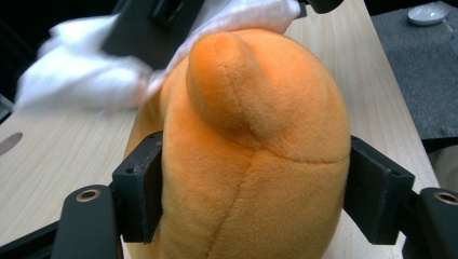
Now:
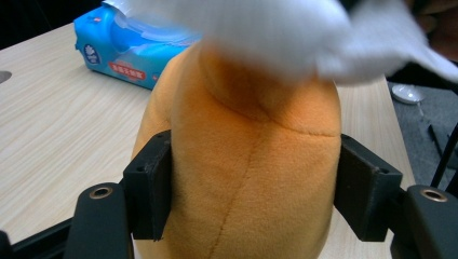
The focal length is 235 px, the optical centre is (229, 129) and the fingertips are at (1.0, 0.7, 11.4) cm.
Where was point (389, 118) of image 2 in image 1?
[378, 58]
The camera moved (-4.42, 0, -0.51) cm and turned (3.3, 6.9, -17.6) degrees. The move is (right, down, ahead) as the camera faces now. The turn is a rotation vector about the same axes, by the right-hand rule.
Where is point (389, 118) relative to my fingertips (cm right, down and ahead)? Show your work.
Match in image 1: (378, 58)
Lens distortion: small
Corrected for the turn = (378, 58) rotated by (-3.3, -6.9, 17.6) degrees = (351, 117)
Parallax in x = 351 - 389 = -38 px
Pixels from centre = 351 - 229 = 122 px
Depth = (focal length × move right - pixels from centre × move ahead) / parallax = (235 × (-4.42) - 122 × (-0.51)) / (-38) = (-1038.7 - (-62.22)) / (-38) = -976.48 / (-38) = 25.7 cm
Right of the camera ≈ 17.7 cm
Down from the camera ≈ -1.3 cm
Offset = (right, down, depth) - fingertips = (17.7, -1.3, 25.7) - (1.0, 0.7, 11.4) = (16.7, -2.0, 14.3) cm
Between the fingers? no
